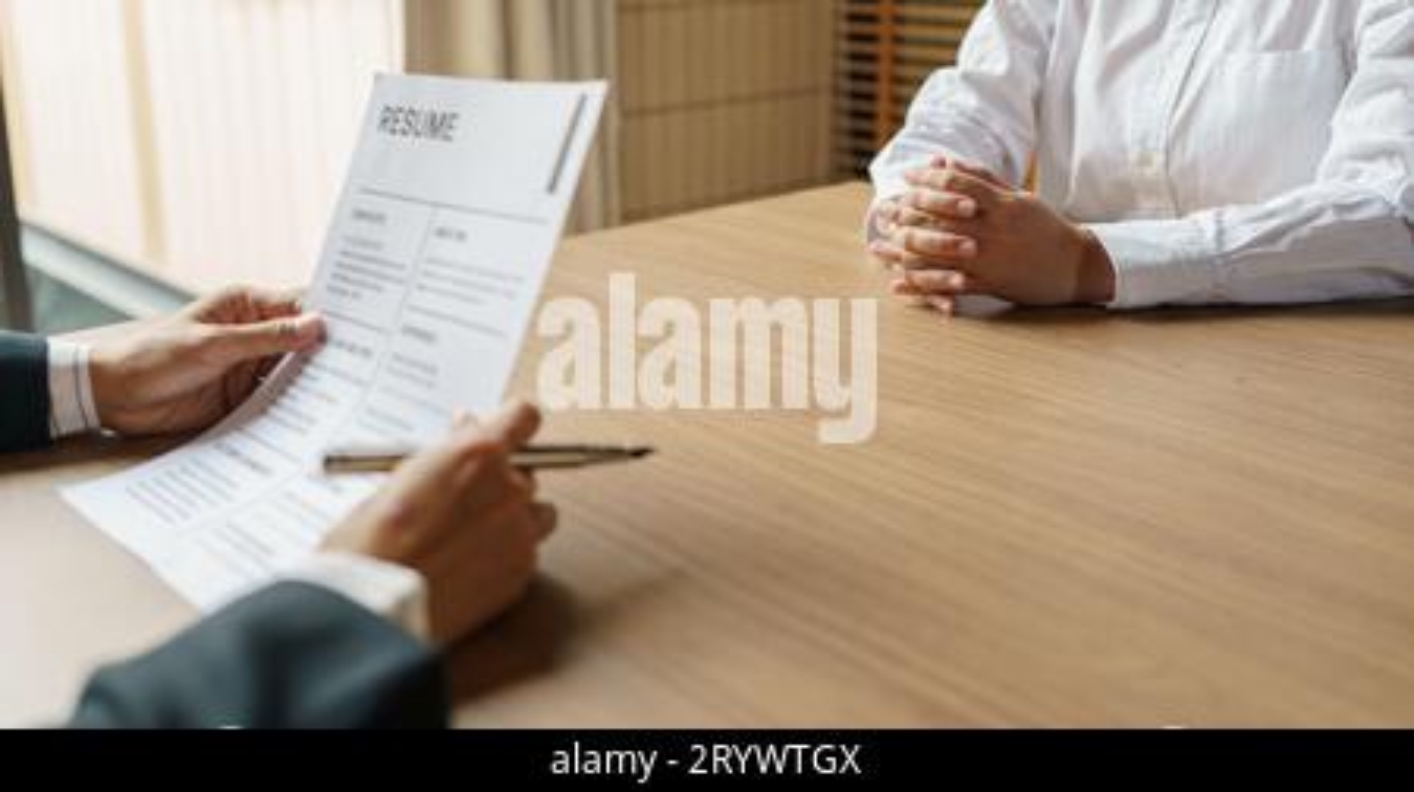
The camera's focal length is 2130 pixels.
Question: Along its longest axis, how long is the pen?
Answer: Roughly 13.9 cm at its longest.

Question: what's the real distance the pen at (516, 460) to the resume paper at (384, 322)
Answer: roughly 10.9 cm

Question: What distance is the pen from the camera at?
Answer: It's roughly 89.1 cm from the lens.

